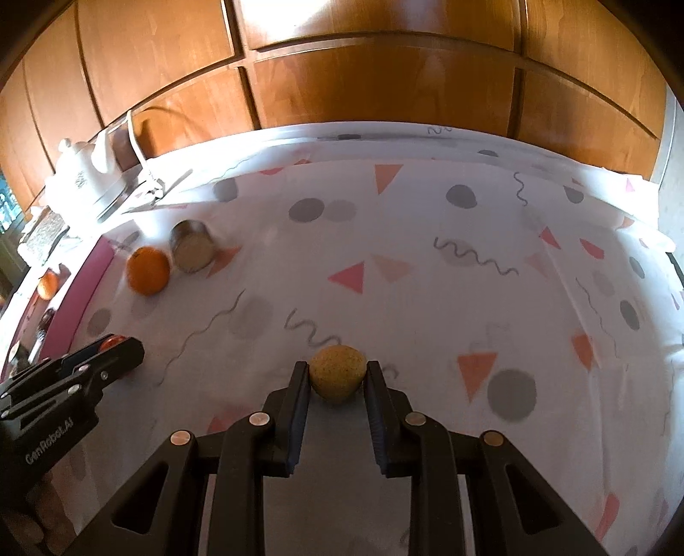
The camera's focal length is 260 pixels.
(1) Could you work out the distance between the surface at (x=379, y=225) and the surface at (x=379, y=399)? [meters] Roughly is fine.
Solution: 0.14 meters
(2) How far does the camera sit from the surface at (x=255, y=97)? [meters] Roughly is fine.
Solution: 0.30 meters
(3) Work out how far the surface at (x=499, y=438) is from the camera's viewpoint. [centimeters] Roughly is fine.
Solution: 6 centimeters
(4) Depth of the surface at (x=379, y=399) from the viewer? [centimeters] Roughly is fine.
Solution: 9 centimeters
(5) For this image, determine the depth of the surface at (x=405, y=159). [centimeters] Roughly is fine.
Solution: 21 centimeters
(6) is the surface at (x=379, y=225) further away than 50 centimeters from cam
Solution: nope
